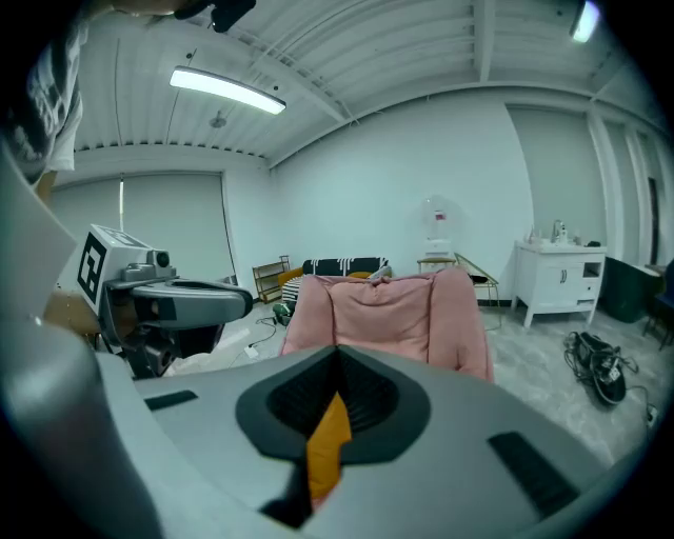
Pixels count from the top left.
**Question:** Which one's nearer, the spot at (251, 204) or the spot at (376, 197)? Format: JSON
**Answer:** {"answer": "spot at (376, 197)"}

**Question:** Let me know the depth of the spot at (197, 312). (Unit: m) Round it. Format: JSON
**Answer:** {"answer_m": 0.1}

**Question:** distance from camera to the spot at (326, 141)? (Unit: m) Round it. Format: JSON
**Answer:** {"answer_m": 2.2}

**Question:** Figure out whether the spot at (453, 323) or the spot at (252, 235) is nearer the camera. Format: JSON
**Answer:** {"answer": "spot at (453, 323)"}

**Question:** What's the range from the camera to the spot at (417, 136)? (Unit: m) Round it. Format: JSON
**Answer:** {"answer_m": 1.5}

